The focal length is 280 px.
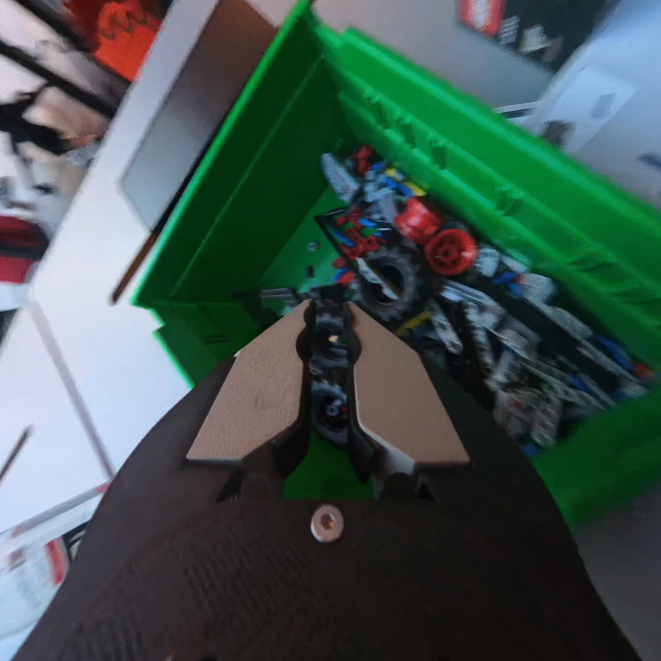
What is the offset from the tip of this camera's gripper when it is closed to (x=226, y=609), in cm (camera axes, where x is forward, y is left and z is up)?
(-11.2, 1.5, -5.6)

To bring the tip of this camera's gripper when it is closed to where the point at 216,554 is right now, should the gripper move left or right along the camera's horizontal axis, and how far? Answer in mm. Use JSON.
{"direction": "left", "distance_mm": 19}

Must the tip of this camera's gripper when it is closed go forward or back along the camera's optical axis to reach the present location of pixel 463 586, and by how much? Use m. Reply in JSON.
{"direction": "back", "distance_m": 0.109}

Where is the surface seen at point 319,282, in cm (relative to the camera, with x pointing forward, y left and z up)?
(25.5, 1.0, 4.4)

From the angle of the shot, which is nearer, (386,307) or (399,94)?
(399,94)

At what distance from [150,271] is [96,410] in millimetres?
335

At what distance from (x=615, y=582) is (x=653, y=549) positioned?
1.30 inches

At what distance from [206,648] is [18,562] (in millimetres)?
291

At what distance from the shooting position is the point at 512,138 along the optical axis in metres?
0.109

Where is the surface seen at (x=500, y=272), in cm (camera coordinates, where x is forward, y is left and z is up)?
(18.5, -11.4, 3.9)

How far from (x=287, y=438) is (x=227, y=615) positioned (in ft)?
0.107

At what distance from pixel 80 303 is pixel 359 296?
44.2cm

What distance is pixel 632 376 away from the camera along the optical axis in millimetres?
163

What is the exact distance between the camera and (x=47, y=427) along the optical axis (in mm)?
461

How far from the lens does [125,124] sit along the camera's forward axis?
0.358 metres

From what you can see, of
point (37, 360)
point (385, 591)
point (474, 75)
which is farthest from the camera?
point (37, 360)

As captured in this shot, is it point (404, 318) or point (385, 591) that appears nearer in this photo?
point (385, 591)

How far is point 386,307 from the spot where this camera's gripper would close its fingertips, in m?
0.063

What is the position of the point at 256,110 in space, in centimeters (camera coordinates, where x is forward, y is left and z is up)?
(16.8, 4.5, 13.3)

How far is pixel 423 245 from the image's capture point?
0.650 ft

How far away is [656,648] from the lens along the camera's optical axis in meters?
0.176

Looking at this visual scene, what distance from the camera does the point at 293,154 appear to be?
0.673 ft

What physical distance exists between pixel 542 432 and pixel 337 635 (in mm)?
199

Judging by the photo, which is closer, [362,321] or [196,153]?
[362,321]

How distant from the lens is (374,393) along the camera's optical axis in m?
0.081

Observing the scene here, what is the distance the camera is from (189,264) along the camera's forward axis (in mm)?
218

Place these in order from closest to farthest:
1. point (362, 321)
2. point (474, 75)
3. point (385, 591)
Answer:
point (385, 591) → point (362, 321) → point (474, 75)
